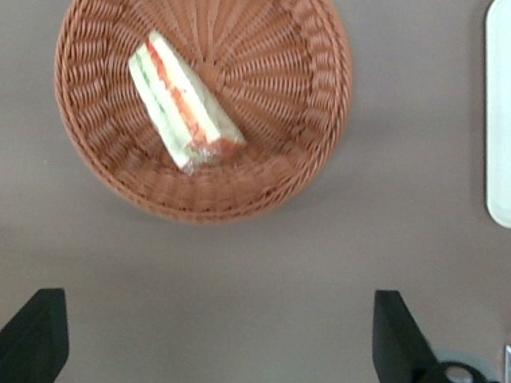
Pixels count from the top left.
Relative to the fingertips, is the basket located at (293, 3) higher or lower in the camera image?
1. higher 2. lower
1.
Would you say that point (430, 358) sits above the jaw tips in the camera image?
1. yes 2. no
2.
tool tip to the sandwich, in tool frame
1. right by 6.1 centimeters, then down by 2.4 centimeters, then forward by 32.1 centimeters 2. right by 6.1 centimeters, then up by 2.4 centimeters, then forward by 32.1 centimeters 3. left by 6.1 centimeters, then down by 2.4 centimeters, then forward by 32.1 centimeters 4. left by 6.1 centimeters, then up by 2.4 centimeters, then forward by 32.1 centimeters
4.
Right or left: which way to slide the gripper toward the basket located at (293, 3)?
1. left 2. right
2.
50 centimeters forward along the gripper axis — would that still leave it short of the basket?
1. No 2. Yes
1.
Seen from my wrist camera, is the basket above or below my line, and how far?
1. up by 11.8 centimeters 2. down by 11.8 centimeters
1.
